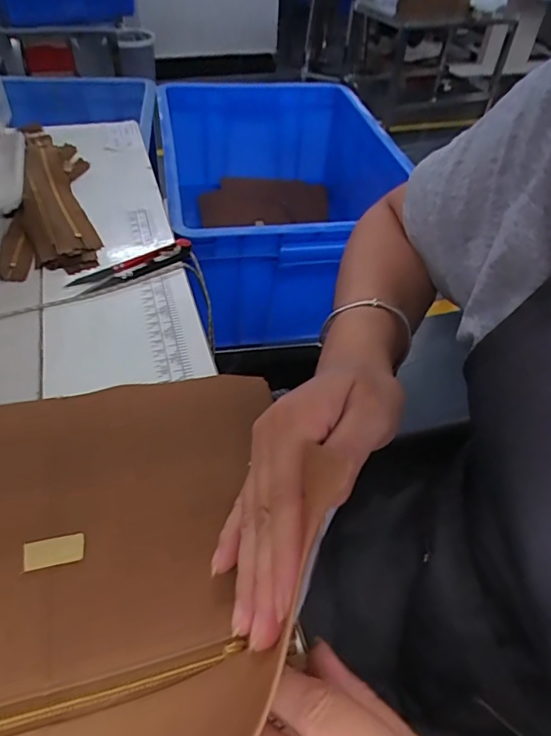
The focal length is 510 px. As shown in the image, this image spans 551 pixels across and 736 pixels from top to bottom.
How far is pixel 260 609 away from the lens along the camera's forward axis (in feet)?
0.682

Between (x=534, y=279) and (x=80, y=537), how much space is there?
26.8 cm

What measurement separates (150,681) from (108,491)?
0.097 m

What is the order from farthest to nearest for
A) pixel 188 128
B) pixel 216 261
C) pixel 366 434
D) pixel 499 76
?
1. pixel 499 76
2. pixel 188 128
3. pixel 216 261
4. pixel 366 434

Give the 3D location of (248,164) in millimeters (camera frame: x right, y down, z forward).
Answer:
(-53, -405, 1011)

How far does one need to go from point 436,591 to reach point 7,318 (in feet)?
1.219

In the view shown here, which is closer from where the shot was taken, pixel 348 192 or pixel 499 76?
pixel 348 192

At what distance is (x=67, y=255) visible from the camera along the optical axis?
1.359 ft

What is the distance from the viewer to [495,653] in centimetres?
34.0

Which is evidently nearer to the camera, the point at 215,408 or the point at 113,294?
the point at 215,408

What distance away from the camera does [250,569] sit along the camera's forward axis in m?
0.225

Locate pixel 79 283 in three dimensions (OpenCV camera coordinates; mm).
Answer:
(-152, -66, 395)

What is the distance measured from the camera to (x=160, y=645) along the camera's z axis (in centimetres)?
22.1

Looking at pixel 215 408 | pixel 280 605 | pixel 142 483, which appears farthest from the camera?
pixel 215 408

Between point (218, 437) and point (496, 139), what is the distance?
25.1 centimetres

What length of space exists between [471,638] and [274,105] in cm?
91.3

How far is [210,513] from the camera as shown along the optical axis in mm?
270

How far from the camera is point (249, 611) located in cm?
21.5

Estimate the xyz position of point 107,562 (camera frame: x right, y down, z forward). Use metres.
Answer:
(-0.082, 0.094, 0.247)

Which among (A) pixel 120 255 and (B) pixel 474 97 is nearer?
(A) pixel 120 255

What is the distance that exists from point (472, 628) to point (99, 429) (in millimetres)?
284

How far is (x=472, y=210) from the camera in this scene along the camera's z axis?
335 millimetres

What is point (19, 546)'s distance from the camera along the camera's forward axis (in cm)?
24.9
